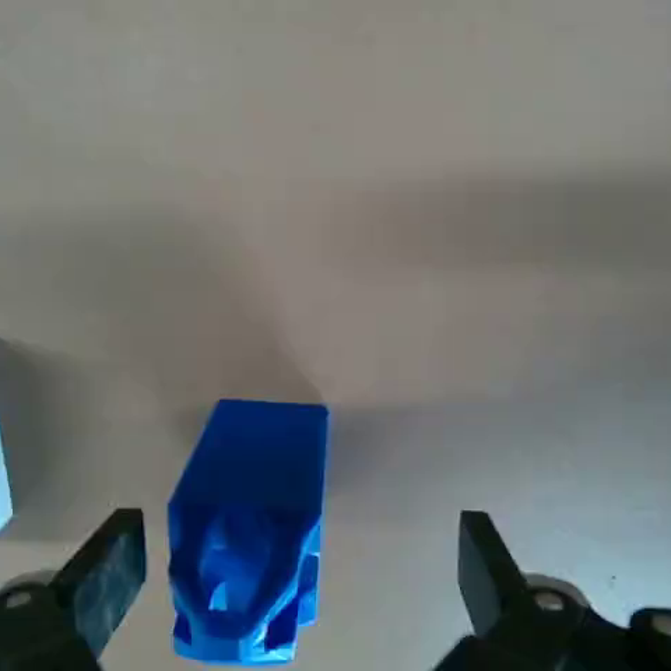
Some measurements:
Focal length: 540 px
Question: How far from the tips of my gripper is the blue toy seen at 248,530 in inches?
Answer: 0.6

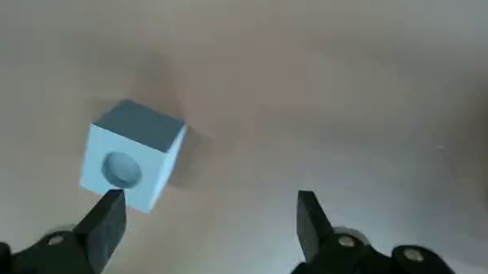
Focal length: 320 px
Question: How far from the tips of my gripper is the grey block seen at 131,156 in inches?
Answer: 8.8

